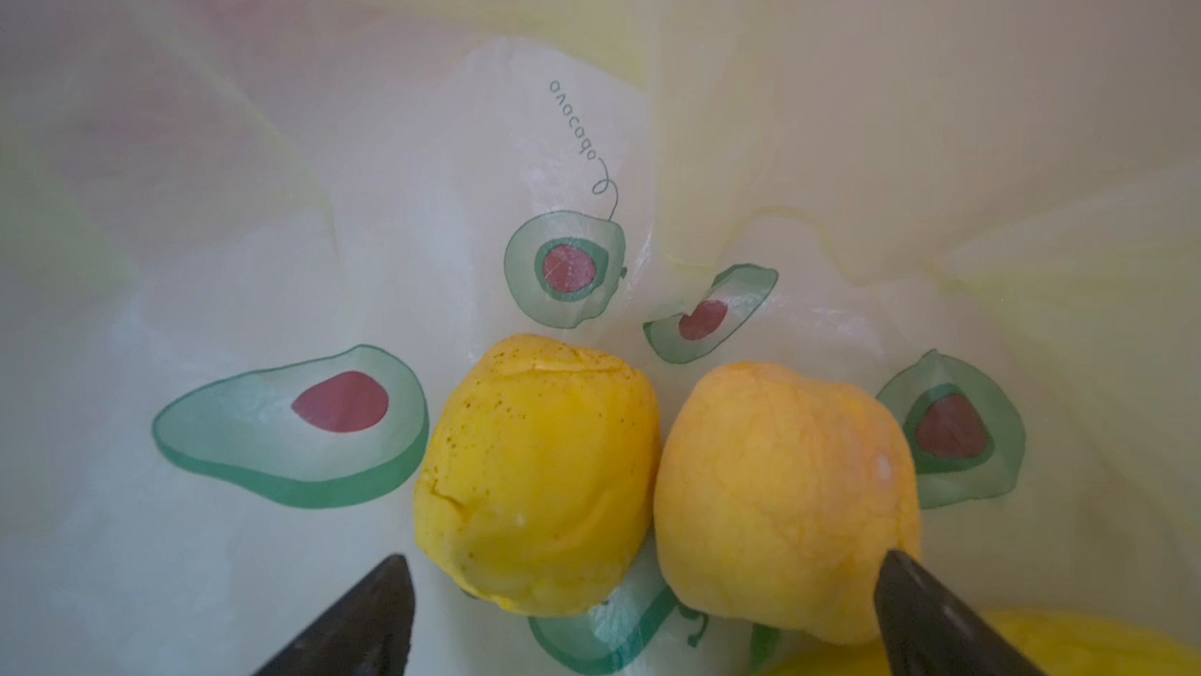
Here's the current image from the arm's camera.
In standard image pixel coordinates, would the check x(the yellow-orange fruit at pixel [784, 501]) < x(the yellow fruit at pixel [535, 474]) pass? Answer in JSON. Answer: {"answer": "no"}
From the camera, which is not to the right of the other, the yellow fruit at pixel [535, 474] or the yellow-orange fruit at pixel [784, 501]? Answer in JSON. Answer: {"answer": "the yellow fruit"}
